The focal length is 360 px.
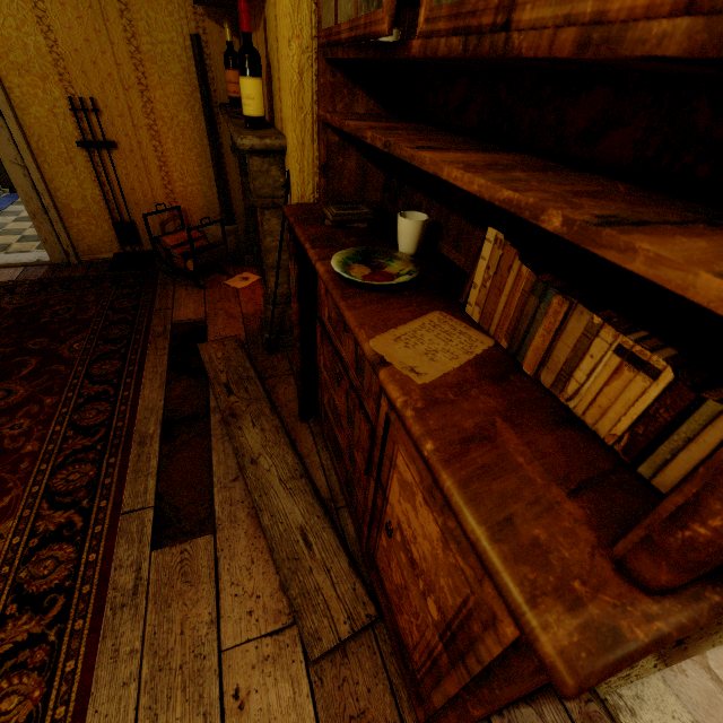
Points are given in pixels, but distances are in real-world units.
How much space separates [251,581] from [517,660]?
1071 mm

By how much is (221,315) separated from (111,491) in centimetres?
146

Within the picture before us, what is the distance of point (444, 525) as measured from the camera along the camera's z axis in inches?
28.4

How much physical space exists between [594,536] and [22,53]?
3.95 meters

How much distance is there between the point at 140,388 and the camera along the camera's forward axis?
2053 millimetres

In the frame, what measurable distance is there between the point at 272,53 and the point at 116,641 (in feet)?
7.96

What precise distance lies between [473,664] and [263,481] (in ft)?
3.74

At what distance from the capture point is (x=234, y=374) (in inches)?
84.4

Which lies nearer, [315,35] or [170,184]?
[315,35]

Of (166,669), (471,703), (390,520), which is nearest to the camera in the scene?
(471,703)

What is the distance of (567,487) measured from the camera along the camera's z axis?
62 centimetres

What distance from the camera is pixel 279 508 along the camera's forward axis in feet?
4.96

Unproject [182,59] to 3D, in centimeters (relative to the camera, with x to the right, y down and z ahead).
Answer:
(-132, -223, 267)

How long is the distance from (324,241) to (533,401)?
1.01 metres

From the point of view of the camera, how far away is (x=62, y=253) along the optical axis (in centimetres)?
315

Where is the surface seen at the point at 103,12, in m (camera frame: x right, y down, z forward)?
(-1.72, -2.33, 2.41)

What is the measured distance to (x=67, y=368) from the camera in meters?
2.13

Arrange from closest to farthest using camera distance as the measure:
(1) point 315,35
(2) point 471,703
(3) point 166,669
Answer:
(2) point 471,703, (3) point 166,669, (1) point 315,35

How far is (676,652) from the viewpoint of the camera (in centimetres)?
89

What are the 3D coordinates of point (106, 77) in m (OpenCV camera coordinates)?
(-1.83, -2.04, 2.60)

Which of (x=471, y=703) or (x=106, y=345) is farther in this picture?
(x=106, y=345)

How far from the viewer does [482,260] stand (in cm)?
96

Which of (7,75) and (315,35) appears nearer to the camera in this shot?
(315,35)
